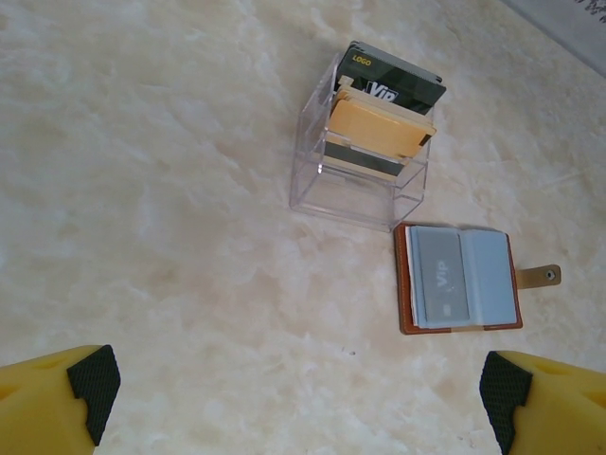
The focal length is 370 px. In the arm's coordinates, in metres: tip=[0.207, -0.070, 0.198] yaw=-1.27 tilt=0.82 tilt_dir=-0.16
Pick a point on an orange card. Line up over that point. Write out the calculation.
Orange card: at (379, 128)
Going straight down, the gripper lands at: (182, 342)
Error right in the picture ~ 0.132 m
Error up in the picture ~ 0.168 m
Picture right, in the arm's axes = (cos(yaw), sin(yaw)) = (cos(-1.27), sin(-1.27)) = (0.296, -0.955)
Picture up, in the arm's axes = (-sin(yaw), cos(yaw)) = (0.955, 0.296)
Move = error right * picture right + error up * picture up = 0.132 * (0.296, -0.955) + 0.168 * (0.955, 0.296) = (0.200, -0.076) m
Goal = tip + move = (0.207, -0.070) + (0.200, -0.076) = (0.407, -0.146) m
Length of the move = sqrt(0.200**2 + (-0.076)**2) = 0.214 m
Lined up before moving (within 0.02 m)? 0.214 >= 0.02, so no
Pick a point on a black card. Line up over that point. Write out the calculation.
Black card: at (398, 80)
Going straight down, the gripper lands at: (182, 342)
Error right in the picture ~ 0.141 m
Error up in the picture ~ 0.205 m
Picture right, in the arm's axes = (cos(yaw), sin(yaw)) = (cos(-1.27), sin(-1.27)) = (0.296, -0.955)
Picture up, in the arm's axes = (-sin(yaw), cos(yaw)) = (0.955, 0.296)
Move = error right * picture right + error up * picture up = 0.141 * (0.296, -0.955) + 0.205 * (0.955, 0.296) = (0.238, -0.074) m
Goal = tip + move = (0.207, -0.070) + (0.238, -0.074) = (0.445, -0.144) m
Length of the move = sqrt(0.238**2 + (-0.074)**2) = 0.249 m
Lined up before moving (within 0.02 m)? 0.249 >= 0.02, so no
